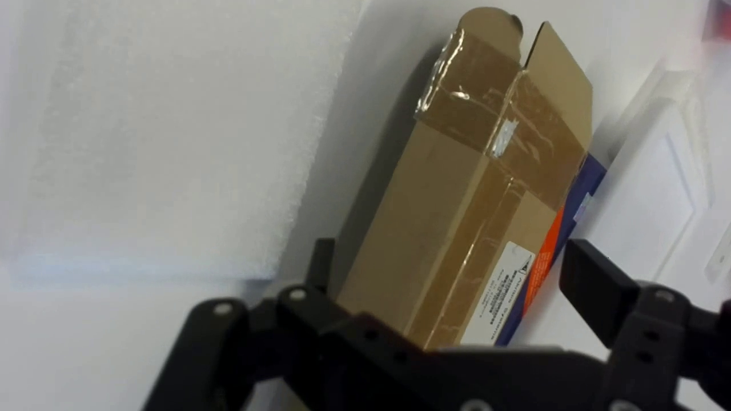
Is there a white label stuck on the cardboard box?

Yes, there is a white label with printing on the box.

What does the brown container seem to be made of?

Cardboard

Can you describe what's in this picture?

A brown cardboard box with its end flaps open sits on a white surface between dark gripper fingers, with white foam-like material to the left and other white items to the right.

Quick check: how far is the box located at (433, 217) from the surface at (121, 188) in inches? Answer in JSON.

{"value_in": 6.0}

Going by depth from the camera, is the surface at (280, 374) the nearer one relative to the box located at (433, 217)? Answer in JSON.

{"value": true}

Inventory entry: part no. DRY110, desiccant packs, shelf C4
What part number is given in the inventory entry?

DRY110

